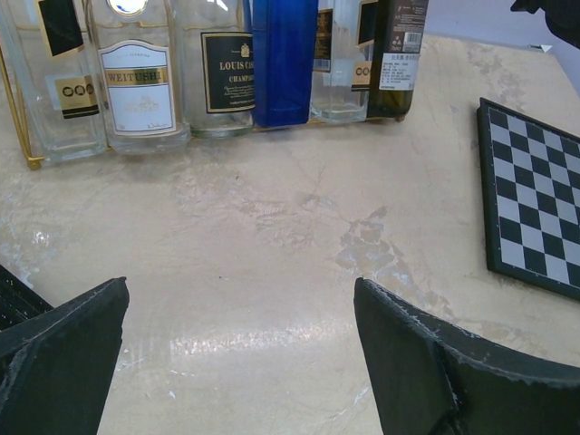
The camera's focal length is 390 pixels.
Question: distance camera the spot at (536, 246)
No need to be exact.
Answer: 22 inches.

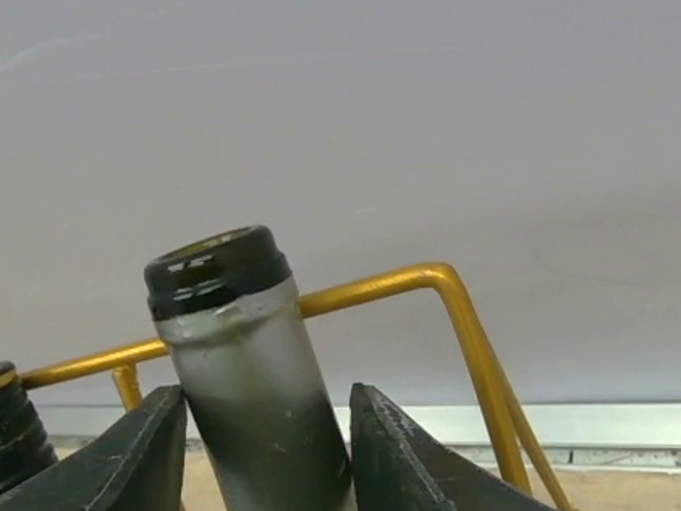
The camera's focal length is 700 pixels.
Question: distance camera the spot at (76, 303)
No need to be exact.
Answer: 14 inches.

